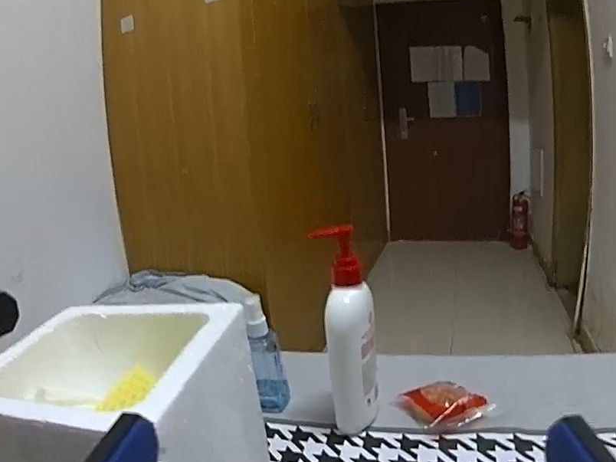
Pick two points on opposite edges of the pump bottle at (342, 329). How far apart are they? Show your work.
Real size ~ 4.7 cm
Opposite edges: (324, 332), (374, 326)
Apparent size = sqrt((374 - 324)**2 + (332 - 326)**2) = 50 px
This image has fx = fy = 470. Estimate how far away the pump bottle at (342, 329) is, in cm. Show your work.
Depth = focal length * real size / apparent size = 470 * 4.7 / 50 = 44.2 cm
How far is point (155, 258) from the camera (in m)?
1.661
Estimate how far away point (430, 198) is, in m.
3.868
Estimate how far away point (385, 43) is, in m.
3.515
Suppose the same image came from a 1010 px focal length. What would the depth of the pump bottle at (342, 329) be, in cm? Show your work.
Depth = focal length * real size / apparent size = 1010 * 4.7 / 50 = 94.9 cm
